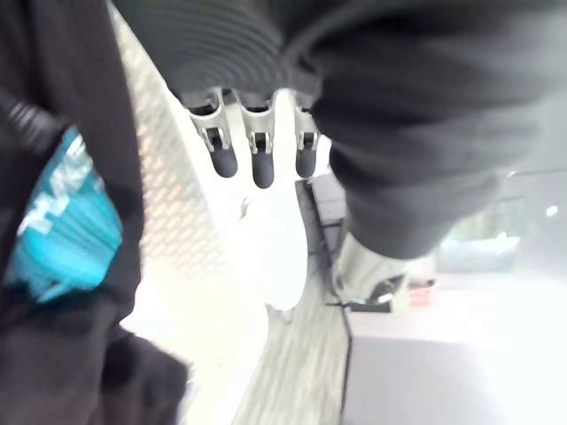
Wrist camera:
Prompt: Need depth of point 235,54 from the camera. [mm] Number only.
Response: 59

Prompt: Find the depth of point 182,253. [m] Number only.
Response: 0.259

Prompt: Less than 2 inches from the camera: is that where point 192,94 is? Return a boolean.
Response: False

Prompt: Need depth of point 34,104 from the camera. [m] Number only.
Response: 0.136

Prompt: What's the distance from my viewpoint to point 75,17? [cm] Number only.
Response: 14.7

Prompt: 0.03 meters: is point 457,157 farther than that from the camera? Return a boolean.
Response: True

